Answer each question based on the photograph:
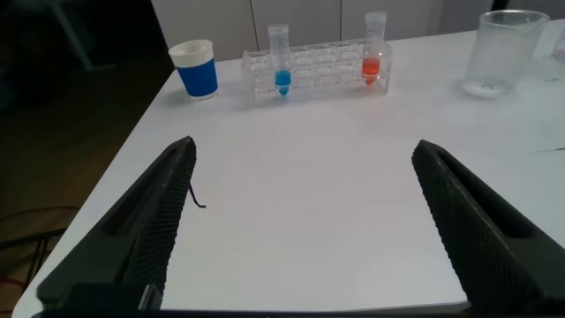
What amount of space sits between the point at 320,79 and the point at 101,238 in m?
0.439

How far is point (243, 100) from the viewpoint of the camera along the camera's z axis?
514 millimetres

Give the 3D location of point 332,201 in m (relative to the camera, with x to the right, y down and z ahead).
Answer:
(0.061, 0.049, 0.317)

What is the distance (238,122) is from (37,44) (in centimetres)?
312.7

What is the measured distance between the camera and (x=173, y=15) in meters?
1.171

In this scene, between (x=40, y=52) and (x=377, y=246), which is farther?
(x=40, y=52)

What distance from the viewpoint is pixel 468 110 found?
0.413 meters

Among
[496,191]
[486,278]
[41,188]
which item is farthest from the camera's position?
[41,188]

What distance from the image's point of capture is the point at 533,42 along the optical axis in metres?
0.381

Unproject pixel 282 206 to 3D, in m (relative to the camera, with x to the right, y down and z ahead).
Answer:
(0.007, 0.054, 0.321)

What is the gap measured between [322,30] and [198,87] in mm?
1009

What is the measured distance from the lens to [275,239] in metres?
0.290

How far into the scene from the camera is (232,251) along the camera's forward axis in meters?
0.285

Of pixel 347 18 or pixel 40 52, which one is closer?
pixel 347 18

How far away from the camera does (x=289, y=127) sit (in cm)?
43.4

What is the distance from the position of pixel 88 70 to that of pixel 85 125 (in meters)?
1.283

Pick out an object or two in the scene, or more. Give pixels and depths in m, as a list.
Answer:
- blue tube (282,61): 0.450 m

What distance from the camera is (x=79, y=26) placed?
9.816ft
